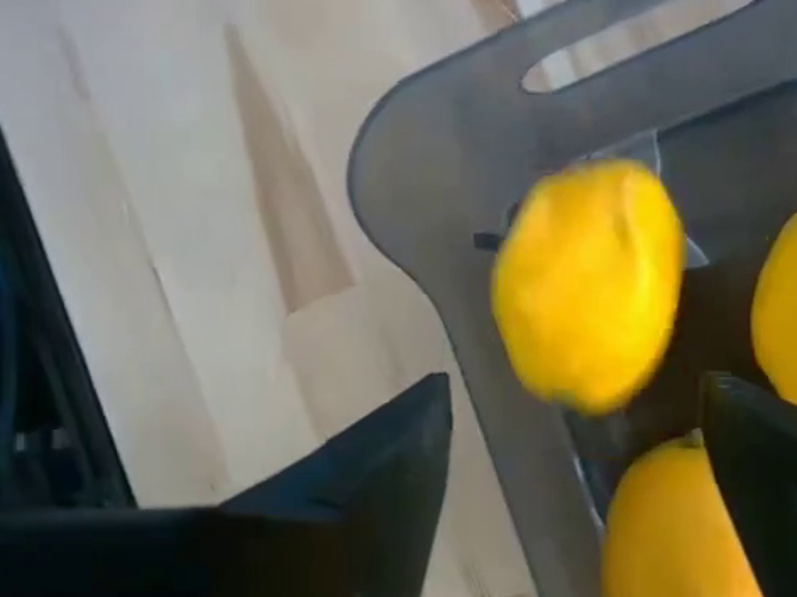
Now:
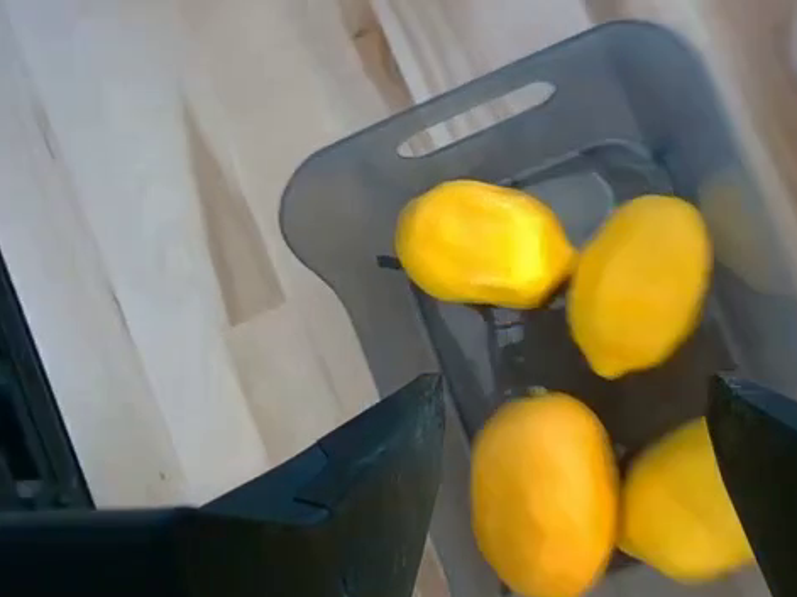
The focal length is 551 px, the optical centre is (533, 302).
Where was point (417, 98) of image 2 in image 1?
[528, 16]
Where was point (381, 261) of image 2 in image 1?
[479, 240]
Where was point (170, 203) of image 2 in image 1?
[215, 157]
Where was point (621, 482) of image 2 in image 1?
out of view
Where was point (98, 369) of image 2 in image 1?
[140, 356]
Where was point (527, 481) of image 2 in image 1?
[695, 585]
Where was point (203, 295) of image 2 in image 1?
[255, 273]
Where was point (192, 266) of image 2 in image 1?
[241, 236]
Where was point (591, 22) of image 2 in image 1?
out of view
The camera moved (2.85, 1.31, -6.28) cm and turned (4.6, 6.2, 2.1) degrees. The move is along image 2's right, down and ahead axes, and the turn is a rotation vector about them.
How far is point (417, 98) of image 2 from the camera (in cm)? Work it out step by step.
In image 1: (528, 16)
Lens distortion: small
Corrected for the turn = (528, 16) rotated by (-4.6, -6.2, -2.1) degrees = (460, 70)
Shift in x = 460 - 417 = 43 px
Pixels from centre = 460 - 533 = -73 px
Depth = (focal length * move right - pixels from centre * move ahead) / shift = (551 * 2.85 - (-73) * (-6.28)) / 43 = (1570.35 - 458.44) / 43 = 1111.91 / 43 = 25.9 cm
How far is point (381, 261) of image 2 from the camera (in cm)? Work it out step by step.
In image 1: (479, 240)
Lens distortion: small
Corrected for the turn = (479, 240) rotated by (-4.6, -6.2, -2.1) degrees = (417, 287)
Shift in x = 417 - 381 = 36 px
Pixels from centre = 417 - 533 = -116 px
Depth = (focal length * move right - pixels from centre * move ahead) / shift = (551 * 2.85 - (-116) * (-6.28)) / 36 = (1570.35 - 728.48) / 36 = 841.87 / 36 = 23.4 cm
